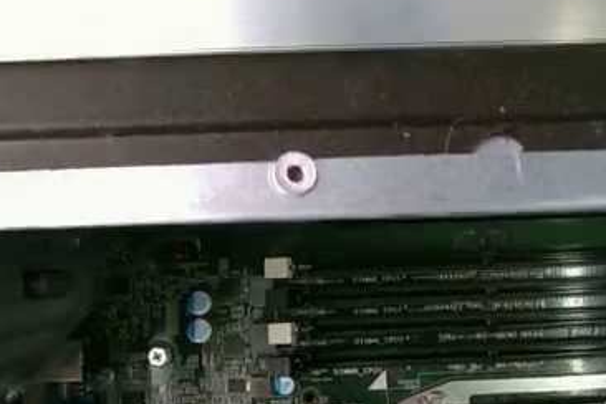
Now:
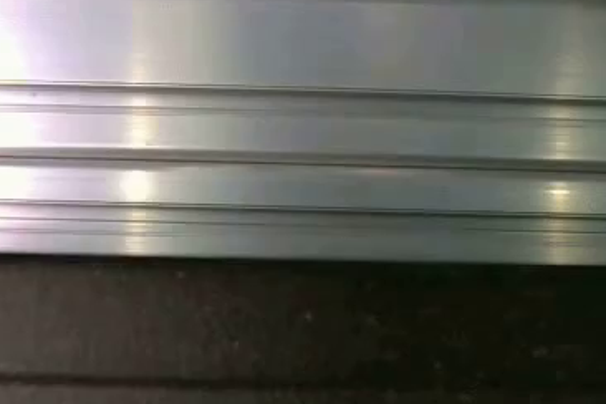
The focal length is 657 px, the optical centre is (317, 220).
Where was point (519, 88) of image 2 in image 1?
out of view
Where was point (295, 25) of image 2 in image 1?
out of view
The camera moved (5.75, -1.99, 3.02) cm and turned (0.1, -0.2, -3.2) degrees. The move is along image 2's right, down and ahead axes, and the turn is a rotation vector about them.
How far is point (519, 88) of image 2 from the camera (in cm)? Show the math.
In image 1: out of view, so can't triangulate
Depth ≈ 22.8 cm
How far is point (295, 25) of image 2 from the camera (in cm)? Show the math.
In image 1: out of view, so can't triangulate
Depth ≈ 22.6 cm
